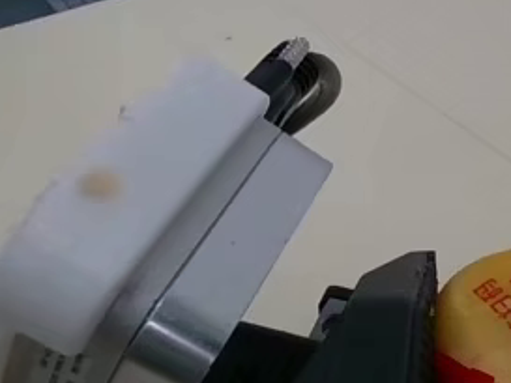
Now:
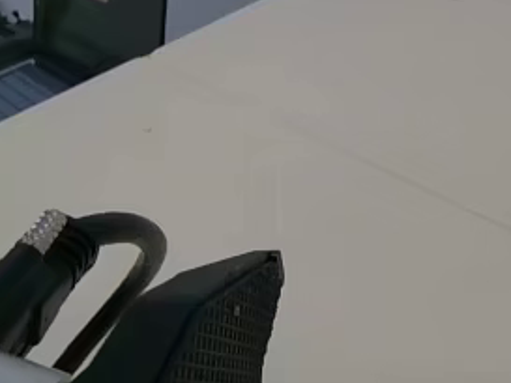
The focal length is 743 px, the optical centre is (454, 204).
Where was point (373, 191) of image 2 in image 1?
[439, 135]
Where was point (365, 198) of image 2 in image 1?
[431, 141]
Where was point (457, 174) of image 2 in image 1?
out of view
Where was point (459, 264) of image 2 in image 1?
out of view
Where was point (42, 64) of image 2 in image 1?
out of view
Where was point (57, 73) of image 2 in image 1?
out of view
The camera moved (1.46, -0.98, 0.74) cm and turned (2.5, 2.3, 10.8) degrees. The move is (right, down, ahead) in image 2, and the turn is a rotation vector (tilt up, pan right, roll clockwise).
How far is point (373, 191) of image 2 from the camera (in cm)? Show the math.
Same point in image 1: (439, 135)
Lens distortion: small
Without the rotation = (439, 135) rotated by (-2.5, -2.3, -10.8) degrees = (400, 174)
Parallax in x = 400 − 373 = 27 px
Pixels from centre = 400 − 454 = -54 px
Depth = (focal length × move right − pixels from centre × move ahead) ÷ parallax = (743 × 1.46 − (-54) × 0.74) ÷ 27 = (1084.78 − (-39.96)) ÷ 27 = 1124.74 ÷ 27 = 41.7 cm
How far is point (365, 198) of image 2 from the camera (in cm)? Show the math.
Same point in image 1: (431, 141)
Lens distortion: small
Without the rotation = (431, 141) rotated by (-2.5, -2.3, -10.8) degrees = (393, 181)
Parallax in x = 393 − 365 = 28 px
Pixels from centre = 393 − 454 = -61 px
Depth = (focal length × move right − pixels from centre × move ahead) ÷ parallax = (743 × 1.46 − (-61) × 0.74) ÷ 28 = (1084.78 − (-45.14)) ÷ 28 = 1129.92 ÷ 28 = 40.4 cm
